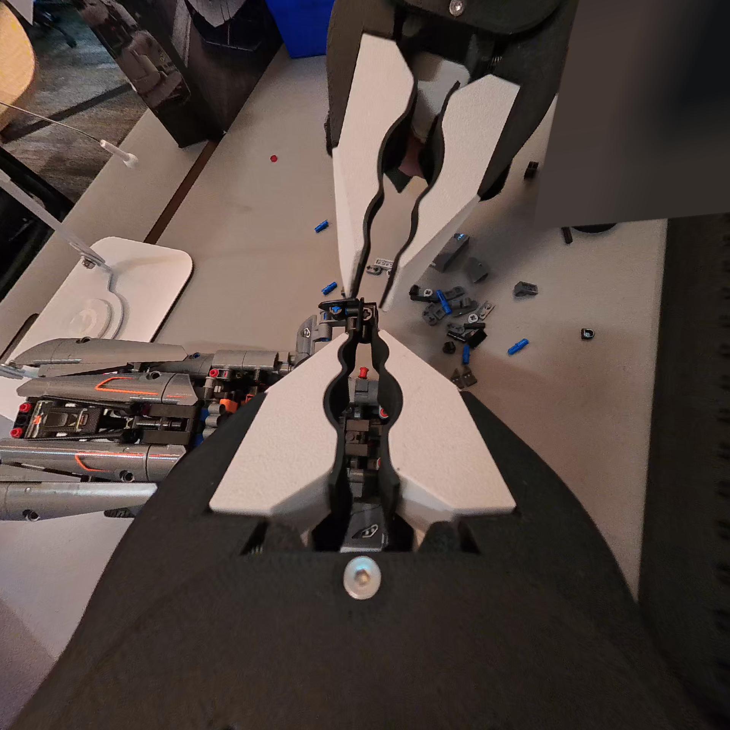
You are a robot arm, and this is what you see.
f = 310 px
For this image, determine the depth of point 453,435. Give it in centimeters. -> ~8.0 cm.
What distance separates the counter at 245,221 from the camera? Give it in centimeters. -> ~34.7 cm.
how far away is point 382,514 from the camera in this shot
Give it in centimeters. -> ~17.9 cm.
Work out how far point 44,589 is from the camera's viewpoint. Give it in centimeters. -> ~24.5 cm.
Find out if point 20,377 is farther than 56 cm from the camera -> Nope.
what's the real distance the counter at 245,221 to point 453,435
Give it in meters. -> ~0.360 m.
